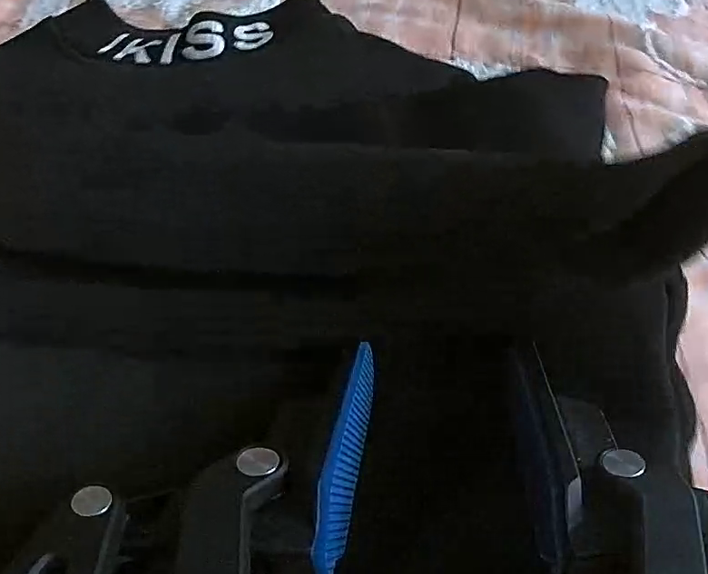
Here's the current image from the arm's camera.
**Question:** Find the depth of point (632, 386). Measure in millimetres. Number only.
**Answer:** 109

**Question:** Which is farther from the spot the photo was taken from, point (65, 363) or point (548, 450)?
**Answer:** point (65, 363)

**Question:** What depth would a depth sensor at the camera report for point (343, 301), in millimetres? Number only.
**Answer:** 131

